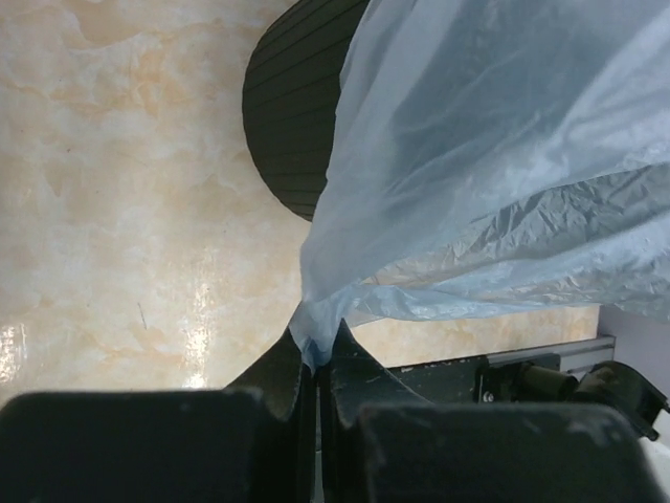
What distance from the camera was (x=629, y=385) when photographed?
49.5cm

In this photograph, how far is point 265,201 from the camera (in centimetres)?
35.2

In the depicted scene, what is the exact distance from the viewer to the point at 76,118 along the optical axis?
26.6cm

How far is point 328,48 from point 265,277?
18.1 centimetres

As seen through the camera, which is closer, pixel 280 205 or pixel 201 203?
pixel 201 203

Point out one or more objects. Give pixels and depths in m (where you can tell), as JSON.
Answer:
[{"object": "bin", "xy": [291, 105], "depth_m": 0.277}, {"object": "film", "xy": [538, 158]}]

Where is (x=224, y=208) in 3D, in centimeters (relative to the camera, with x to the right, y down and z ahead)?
(-8.2, -3.2, 33.1)

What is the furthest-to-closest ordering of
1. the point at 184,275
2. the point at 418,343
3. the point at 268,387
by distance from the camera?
the point at 418,343 > the point at 184,275 > the point at 268,387

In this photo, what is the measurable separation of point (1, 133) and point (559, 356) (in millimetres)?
707

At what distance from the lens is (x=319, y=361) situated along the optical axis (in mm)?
95

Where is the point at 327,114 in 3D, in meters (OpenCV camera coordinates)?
(-0.005, -0.076, 0.251)

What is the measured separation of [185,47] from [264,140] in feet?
0.267

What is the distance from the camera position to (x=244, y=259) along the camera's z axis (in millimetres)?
346

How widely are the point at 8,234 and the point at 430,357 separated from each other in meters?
0.401

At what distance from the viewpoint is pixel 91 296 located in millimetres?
279

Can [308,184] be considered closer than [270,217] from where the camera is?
Yes

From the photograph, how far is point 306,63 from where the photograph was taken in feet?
0.851

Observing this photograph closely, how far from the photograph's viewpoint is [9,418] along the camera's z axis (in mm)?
31
